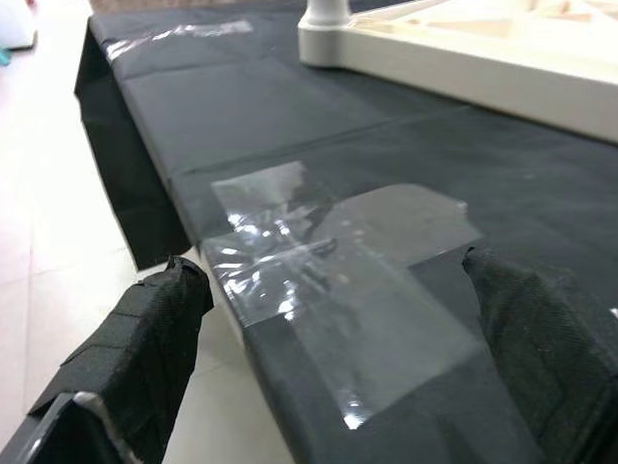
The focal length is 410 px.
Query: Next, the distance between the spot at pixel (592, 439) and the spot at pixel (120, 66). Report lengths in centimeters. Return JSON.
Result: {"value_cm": 47.4}
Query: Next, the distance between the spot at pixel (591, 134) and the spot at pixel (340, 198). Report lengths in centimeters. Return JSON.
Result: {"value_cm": 19.2}
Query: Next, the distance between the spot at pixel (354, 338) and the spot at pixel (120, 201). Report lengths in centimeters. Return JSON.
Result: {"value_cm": 78.1}
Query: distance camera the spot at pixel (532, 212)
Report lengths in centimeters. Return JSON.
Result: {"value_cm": 20.2}
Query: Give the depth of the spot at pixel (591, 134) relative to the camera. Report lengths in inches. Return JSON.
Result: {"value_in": 10.8}
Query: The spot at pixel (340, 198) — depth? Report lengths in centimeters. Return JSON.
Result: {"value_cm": 21.8}
